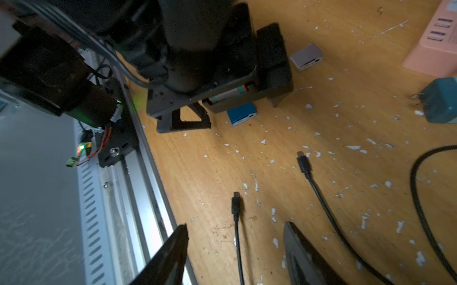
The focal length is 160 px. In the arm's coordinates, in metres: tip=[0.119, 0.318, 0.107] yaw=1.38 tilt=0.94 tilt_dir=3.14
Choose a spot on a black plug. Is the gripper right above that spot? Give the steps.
Black plug: at (303, 161)
Going straight down, the gripper lands at: (254, 228)
Gap right in the image ~ 0.064 m
Gap up in the image ~ 0.067 m
Image right, in the arm's axes = (cos(yaw), sin(yaw)) = (cos(1.38), sin(1.38)) = (0.190, 0.982)
Image up, in the arm's axes = (-sin(yaw), cos(yaw)) = (-0.982, 0.190)
Move = gap right * image right + gap up * image up = 0.064 * (0.190, 0.982) + 0.067 * (-0.982, 0.190) = (-0.054, 0.076) m
Target = tip + move = (0.119, 0.318) + (-0.054, 0.076) = (0.065, 0.394) m
Length of the move = sqrt((-0.054)**2 + 0.076**2) = 0.093 m
Lined up (within 0.02 m)? 0.093 >= 0.02, so no
